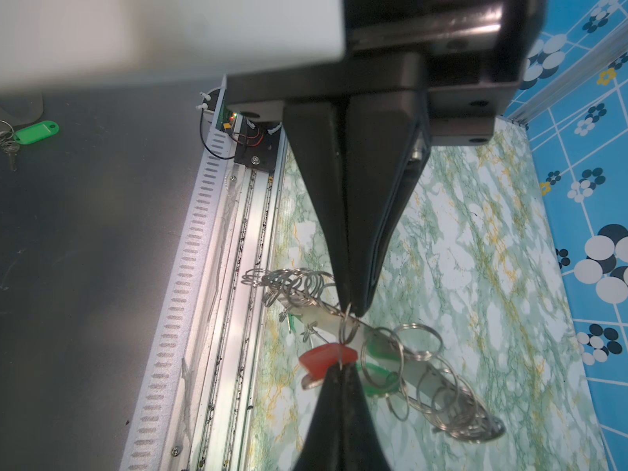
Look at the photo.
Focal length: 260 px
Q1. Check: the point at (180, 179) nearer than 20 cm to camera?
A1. no

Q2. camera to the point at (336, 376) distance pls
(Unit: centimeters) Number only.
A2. 8.4

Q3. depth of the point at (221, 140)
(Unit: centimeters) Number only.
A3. 47.5

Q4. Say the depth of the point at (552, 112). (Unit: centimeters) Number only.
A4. 71.3

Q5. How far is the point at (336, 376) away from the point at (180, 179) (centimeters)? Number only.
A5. 43.3

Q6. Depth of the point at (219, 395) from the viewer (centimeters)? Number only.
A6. 36.8

